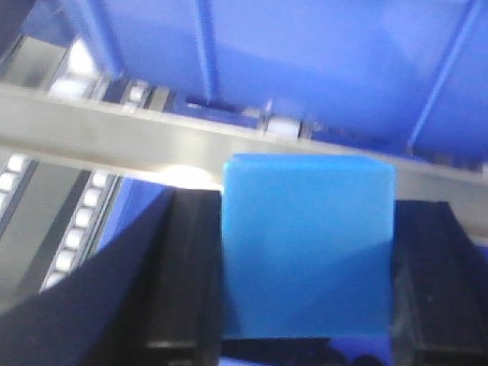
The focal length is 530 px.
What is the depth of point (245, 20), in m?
0.288
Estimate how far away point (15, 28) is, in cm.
39.0
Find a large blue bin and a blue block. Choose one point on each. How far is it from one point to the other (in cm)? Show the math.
Large blue bin: pixel (461, 20), depth ≈ 24.6 cm
Blue block: pixel (309, 219), depth ≈ 10.1 cm
Difference across the image ≈ 9.9 cm
Depth difference = 24.6 - 10.1 = 14.5 cm
Total distance = sqrt(difference across the image^2 + depth difference^2) = sqrt(9.9^2 + 14.5^2) = 17.6 cm
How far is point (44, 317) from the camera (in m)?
0.070
